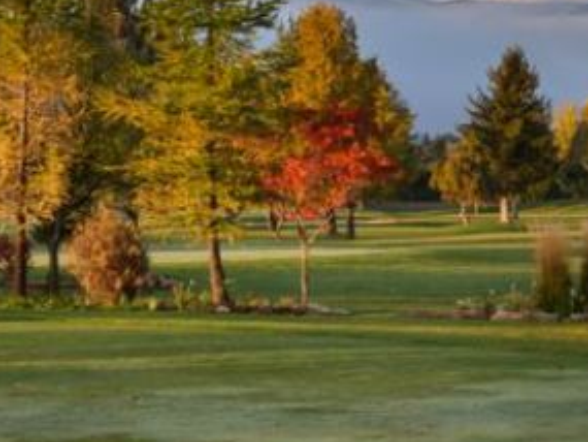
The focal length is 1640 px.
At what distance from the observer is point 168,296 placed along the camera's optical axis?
139 ft

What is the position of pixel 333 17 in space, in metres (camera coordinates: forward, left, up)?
(74.76, -1.79, 9.28)

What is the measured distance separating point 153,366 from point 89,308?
15695mm

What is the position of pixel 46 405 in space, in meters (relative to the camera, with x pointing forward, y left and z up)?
(15.30, 2.28, -1.70)

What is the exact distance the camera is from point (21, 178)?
42589 mm

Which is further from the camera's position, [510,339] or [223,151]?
[223,151]

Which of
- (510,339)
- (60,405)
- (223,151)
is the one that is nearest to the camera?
(60,405)

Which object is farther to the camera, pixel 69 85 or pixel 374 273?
pixel 374 273

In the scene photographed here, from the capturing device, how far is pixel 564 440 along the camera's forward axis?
43.0 ft

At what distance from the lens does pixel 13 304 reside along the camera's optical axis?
121 ft

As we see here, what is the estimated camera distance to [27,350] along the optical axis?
2230 cm

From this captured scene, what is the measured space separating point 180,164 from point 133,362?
735 inches

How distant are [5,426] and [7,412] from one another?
1.00m

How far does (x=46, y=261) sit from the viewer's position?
62.8 metres

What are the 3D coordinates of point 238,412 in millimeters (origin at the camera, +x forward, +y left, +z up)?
(14747, 495, -1700)

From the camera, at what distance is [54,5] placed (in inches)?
1698

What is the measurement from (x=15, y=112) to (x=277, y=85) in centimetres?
760

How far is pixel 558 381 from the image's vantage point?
17.9m

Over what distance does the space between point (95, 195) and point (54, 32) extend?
15.7 ft

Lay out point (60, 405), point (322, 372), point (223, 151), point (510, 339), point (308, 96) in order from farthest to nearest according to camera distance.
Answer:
point (308, 96) > point (223, 151) > point (510, 339) > point (322, 372) > point (60, 405)

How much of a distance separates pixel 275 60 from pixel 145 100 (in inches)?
192

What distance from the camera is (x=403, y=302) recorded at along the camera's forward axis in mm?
40244

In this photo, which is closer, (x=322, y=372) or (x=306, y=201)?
(x=322, y=372)
